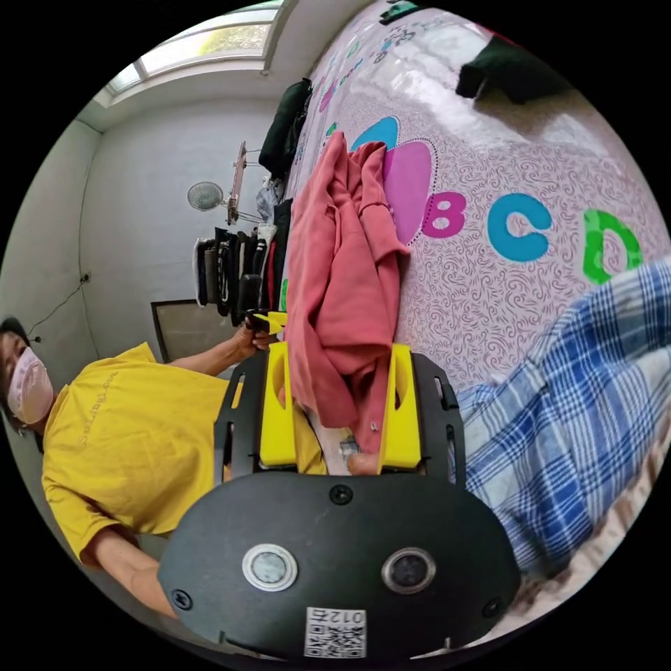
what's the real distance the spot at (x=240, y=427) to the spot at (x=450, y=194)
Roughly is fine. Around 7in.
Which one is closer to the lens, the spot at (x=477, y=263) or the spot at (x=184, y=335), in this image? The spot at (x=477, y=263).
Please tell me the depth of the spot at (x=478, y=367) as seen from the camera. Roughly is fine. Around 4in.
